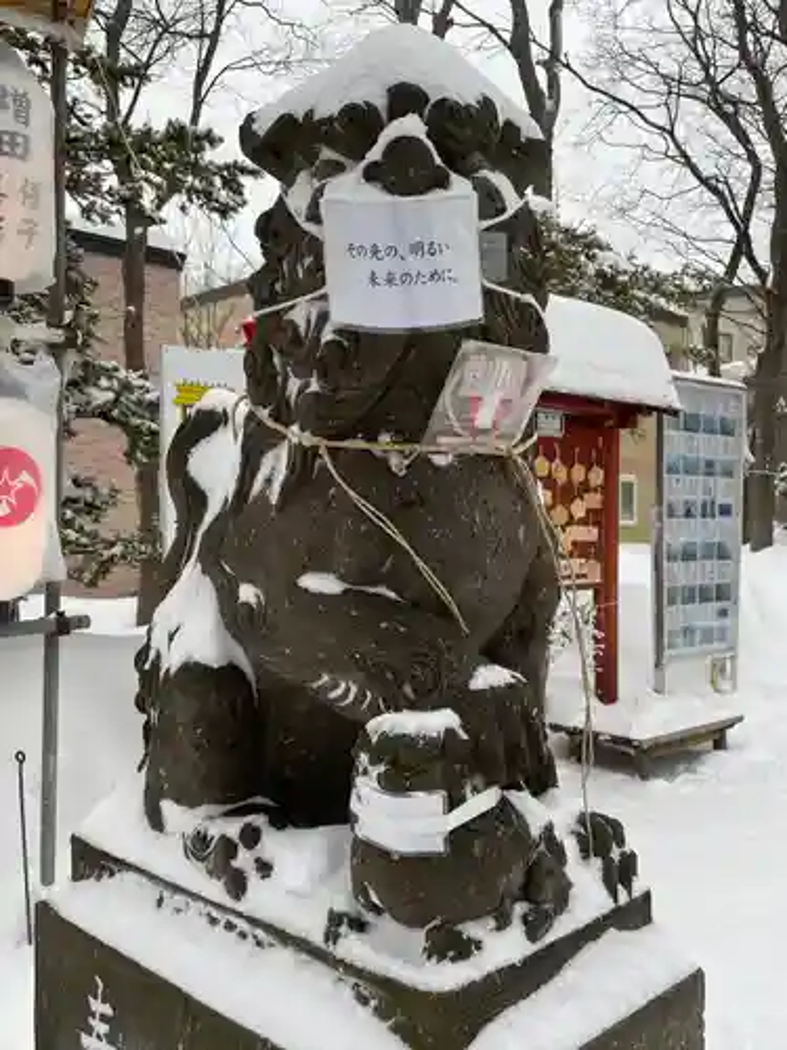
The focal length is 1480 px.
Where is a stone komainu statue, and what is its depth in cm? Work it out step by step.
Position in the image: (326, 570)
Opposite edges: (357, 897), (389, 85)
Size in pixels = sqrt((389 - 357)^2 + (897 - 85)^2) = 813 px
Real size ≈ 100.0 cm
Depth = focal length * real size / size in pixels = 1480 * 100.0 / 813 = 182.0 cm
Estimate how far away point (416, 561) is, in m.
1.779
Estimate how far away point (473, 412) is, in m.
1.765
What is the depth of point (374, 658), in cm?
177.3
